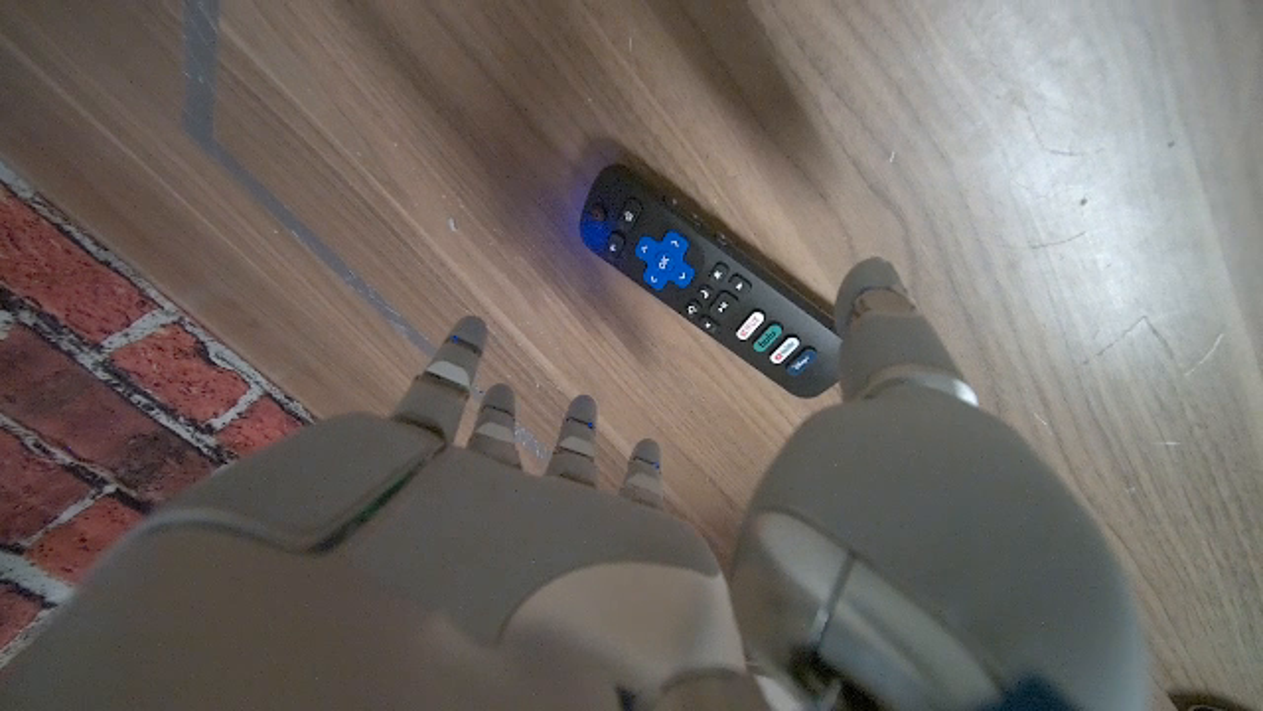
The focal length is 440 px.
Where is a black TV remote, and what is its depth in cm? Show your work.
Location: (668, 247)
Opposite edges: (688, 318), (738, 249)
Apparent size = sqrt((738 - 688)^2 + (318 - 249)^2) = 85 px
True size ≈ 3.7 cm
Depth = focal length * true size / apparent size = 440 * 3.7 / 85 = 19.2 cm
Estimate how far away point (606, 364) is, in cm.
27.7
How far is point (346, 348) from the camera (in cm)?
37.8
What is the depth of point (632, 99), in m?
0.179
